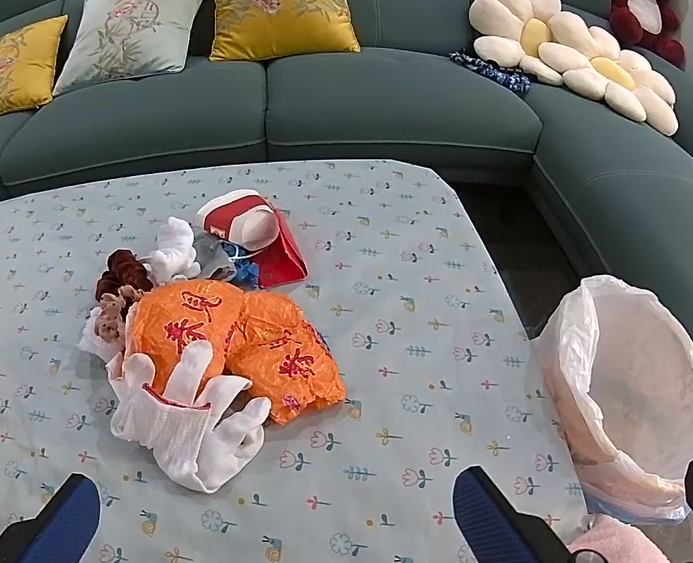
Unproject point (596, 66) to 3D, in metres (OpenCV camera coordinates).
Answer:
(0.893, -0.770, 1.202)

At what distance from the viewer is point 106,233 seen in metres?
0.499

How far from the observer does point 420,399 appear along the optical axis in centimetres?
36.5

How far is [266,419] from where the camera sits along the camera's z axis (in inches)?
13.34

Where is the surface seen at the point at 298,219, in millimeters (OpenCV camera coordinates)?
(-57, -76, 531)

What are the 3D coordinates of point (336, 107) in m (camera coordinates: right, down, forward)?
(-0.012, -0.402, 0.954)

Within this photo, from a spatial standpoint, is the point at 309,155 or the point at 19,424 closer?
the point at 19,424

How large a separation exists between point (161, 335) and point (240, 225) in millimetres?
165

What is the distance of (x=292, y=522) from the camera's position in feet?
0.919

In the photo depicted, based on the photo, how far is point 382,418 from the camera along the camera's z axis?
13.72 inches

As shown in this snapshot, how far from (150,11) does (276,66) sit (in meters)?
0.426

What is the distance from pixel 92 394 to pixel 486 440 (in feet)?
1.161

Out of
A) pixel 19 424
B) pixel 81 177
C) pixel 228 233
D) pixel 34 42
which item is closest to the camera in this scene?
pixel 19 424

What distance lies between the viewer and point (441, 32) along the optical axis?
4.249 feet

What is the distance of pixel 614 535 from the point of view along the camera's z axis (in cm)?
24.1

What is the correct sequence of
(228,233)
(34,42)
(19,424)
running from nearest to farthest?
(19,424) → (228,233) → (34,42)

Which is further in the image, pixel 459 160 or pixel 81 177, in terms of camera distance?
pixel 459 160

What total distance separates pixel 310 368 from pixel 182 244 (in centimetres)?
19.4

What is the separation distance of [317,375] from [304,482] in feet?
0.291

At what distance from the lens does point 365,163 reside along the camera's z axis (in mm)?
641

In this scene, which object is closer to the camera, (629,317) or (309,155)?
(629,317)

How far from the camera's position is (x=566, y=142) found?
944mm

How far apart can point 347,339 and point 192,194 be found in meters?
0.313
